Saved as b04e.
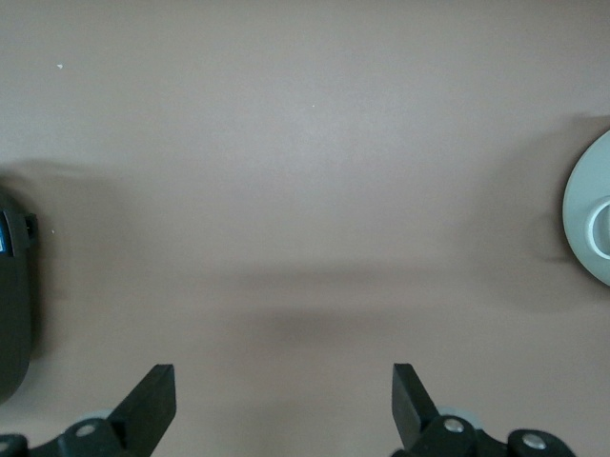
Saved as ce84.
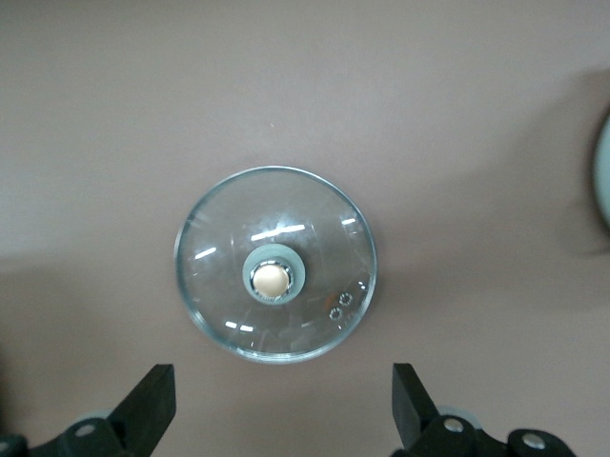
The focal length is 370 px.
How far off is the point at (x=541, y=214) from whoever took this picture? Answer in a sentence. Looking through the camera, the point at (x=541, y=214) is about 42.9 centimeters away.
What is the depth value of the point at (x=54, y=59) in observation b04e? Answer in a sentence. The point at (x=54, y=59) in observation b04e appears at a camera distance of 54.0 centimeters.
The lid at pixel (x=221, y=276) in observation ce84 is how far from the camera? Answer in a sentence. The lid at pixel (x=221, y=276) in observation ce84 sits 44.9 centimeters from the camera.
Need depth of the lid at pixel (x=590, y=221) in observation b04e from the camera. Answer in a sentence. The z-distance from the camera to the lid at pixel (x=590, y=221) in observation b04e is 44.1 centimeters.
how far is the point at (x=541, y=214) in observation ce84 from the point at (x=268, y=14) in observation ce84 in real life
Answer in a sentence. The Euclidean distance from the point at (x=268, y=14) in observation ce84 to the point at (x=541, y=214) in observation ce84 measures 38.7 centimeters.
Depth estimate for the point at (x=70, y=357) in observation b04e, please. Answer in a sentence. The estimated depth of the point at (x=70, y=357) in observation b04e from the camera is 59.9 centimeters.
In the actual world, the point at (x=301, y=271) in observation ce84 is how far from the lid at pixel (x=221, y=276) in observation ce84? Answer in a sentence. Going straight from the point at (x=301, y=271) in observation ce84 to the lid at pixel (x=221, y=276) in observation ce84 covers 10.4 centimeters.
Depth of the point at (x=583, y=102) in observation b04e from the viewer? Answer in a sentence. The distance between the lens and the point at (x=583, y=102) in observation b04e is 50.7 centimeters.
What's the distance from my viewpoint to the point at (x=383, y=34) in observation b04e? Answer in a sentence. The camera sees the point at (x=383, y=34) in observation b04e at a depth of 51.0 centimeters.
